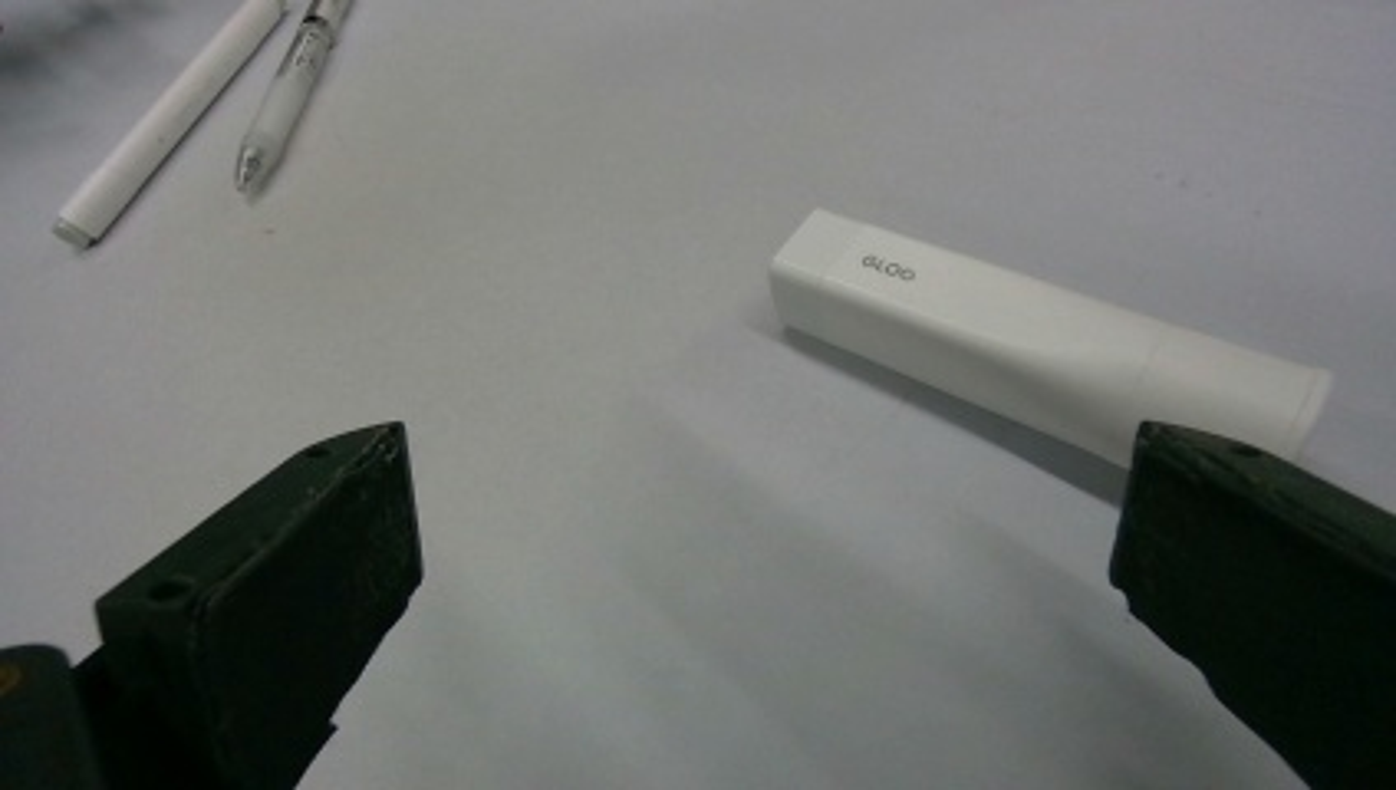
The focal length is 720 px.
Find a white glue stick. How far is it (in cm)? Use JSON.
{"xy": [1038, 337], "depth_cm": 11.9}
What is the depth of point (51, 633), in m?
0.155
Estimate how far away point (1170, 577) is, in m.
0.079
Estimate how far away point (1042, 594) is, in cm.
11.6
